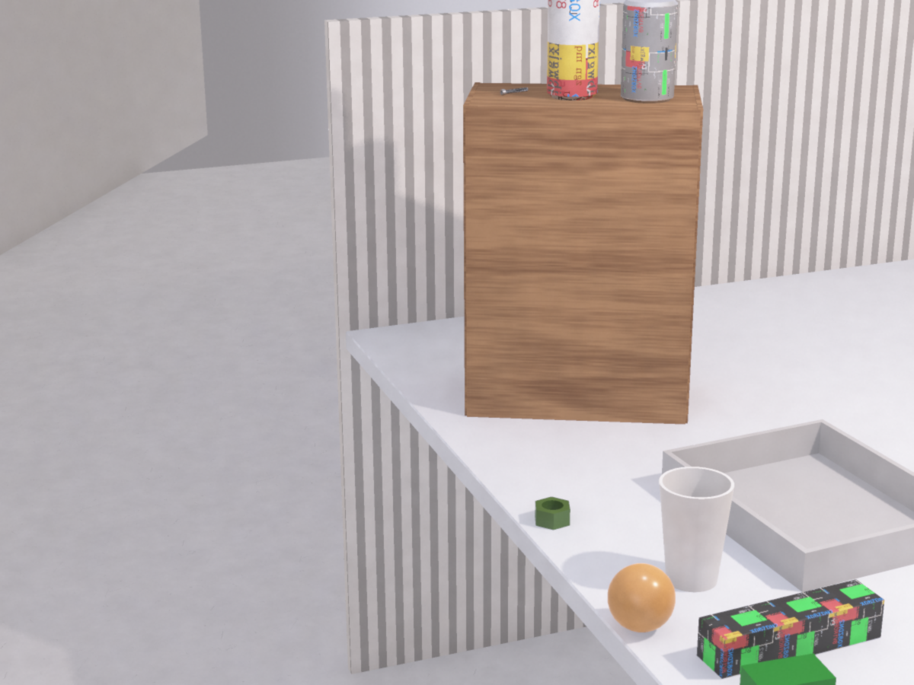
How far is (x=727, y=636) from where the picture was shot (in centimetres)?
140.8

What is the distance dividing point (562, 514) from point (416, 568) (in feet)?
2.774

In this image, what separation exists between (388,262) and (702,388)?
525mm

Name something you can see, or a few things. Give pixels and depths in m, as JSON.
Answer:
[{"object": "can", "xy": [648, 50], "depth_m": 1.851}, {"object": "ball", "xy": [641, 597], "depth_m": 1.462}]

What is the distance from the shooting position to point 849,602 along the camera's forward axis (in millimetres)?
1465

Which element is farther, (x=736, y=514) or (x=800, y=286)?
(x=800, y=286)

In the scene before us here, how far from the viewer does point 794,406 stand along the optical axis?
203.4 cm

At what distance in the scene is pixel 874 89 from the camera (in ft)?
8.254

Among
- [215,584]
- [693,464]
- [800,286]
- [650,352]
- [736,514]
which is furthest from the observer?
[215,584]

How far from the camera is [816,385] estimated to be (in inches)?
82.89

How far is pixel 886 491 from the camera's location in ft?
5.817

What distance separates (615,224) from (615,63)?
523 millimetres

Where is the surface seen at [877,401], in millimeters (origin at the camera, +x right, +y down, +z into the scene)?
(565, 79, 2050)

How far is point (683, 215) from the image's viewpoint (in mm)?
1886

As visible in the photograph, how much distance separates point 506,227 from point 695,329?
0.520 m

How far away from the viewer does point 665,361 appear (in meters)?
1.954

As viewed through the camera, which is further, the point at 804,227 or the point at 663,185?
the point at 804,227

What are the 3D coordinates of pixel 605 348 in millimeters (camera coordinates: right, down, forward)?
(191, 8, 1957)
